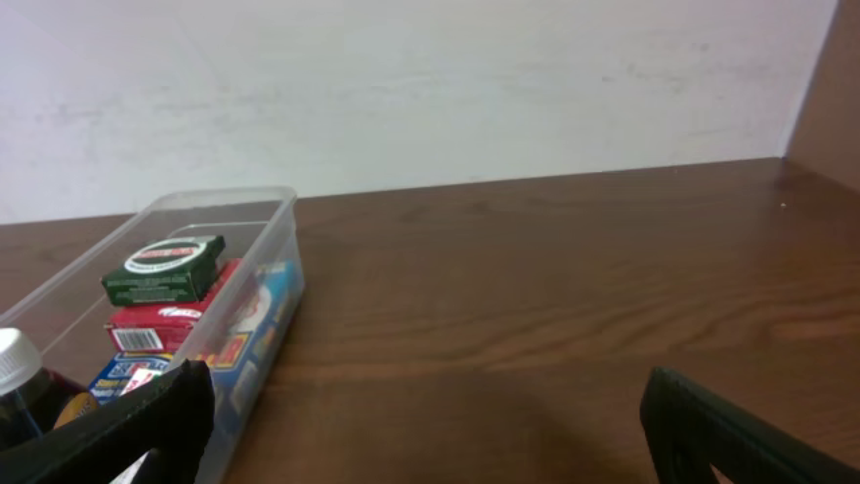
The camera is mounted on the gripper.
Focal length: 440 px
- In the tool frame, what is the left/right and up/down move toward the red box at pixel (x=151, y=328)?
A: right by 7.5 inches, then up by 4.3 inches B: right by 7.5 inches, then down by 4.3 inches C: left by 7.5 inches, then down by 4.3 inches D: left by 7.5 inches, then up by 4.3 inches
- C: left by 7.5 inches, then down by 4.3 inches
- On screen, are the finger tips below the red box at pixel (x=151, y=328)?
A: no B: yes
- B: yes
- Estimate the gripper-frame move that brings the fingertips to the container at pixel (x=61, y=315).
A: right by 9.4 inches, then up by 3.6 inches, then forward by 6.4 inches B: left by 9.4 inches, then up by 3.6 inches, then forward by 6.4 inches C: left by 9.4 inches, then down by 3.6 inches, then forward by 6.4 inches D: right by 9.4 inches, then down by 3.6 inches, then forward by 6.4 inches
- C: left by 9.4 inches, then down by 3.6 inches, then forward by 6.4 inches
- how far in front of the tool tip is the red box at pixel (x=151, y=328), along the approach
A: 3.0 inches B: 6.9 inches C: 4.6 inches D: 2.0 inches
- B: 6.9 inches
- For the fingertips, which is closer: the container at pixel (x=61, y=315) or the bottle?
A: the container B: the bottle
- B: the bottle
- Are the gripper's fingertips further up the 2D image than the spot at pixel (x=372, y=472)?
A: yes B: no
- A: yes
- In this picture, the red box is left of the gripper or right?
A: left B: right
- A: left
